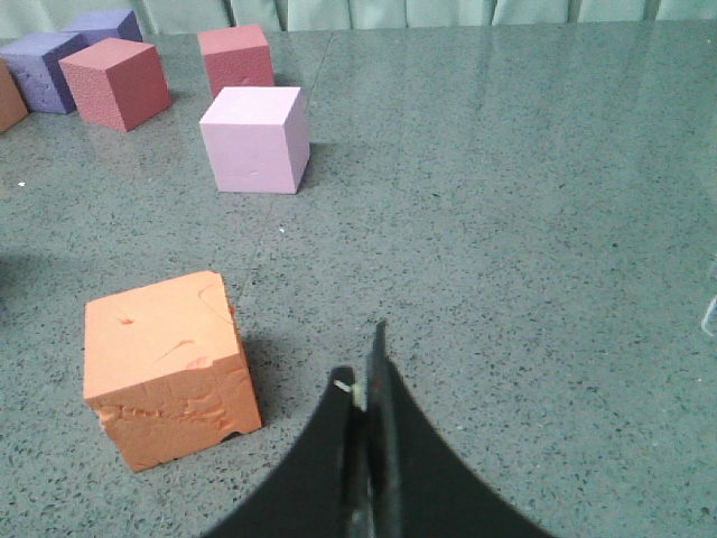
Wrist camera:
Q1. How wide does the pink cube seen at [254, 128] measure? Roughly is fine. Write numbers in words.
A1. Eight centimetres

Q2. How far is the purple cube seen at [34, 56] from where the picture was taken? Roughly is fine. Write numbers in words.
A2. Fifty-two centimetres

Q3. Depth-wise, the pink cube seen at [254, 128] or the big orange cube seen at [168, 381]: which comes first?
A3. The big orange cube

